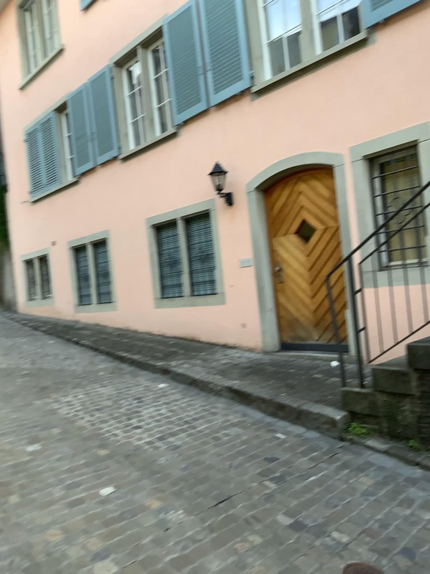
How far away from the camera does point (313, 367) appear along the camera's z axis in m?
4.79

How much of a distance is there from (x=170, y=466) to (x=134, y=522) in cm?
66

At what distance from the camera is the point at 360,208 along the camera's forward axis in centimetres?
475

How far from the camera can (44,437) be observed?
3658 millimetres

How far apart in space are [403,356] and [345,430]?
705 mm

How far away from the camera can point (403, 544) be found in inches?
93.0

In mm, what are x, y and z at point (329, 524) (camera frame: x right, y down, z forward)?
(598, 1261, 2529)

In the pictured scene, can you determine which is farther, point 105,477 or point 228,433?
point 228,433

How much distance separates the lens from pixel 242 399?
4.38 m

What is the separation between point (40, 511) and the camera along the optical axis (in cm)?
266

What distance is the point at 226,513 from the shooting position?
2631mm

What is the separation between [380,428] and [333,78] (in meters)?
3.42

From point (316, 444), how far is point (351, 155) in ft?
9.17

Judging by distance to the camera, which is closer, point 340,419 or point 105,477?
point 105,477

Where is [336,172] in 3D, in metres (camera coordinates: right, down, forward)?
(1.24, -1.16, 4.94)

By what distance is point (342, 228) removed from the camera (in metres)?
4.91

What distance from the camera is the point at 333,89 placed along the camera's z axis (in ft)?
16.0

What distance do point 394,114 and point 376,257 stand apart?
132 centimetres

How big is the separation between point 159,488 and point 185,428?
943mm

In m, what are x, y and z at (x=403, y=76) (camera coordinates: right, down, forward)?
(1.69, -1.88, 4.32)
